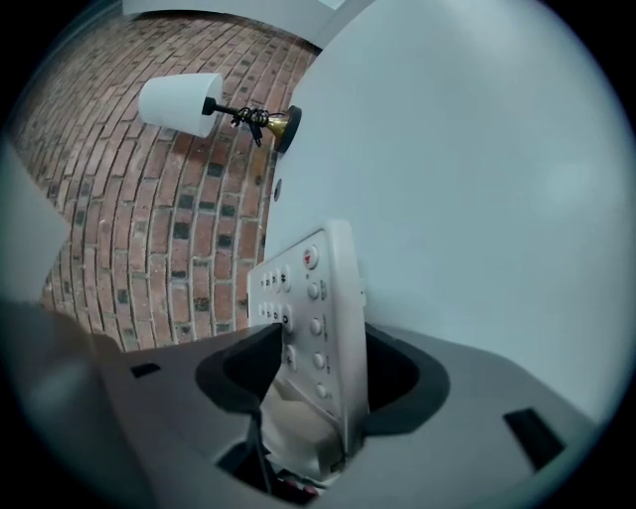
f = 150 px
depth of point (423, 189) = 0.087 m
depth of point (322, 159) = 0.198 m
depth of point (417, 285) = 0.089 m
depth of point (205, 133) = 0.251 m
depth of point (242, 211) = 0.385 m
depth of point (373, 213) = 0.124 m
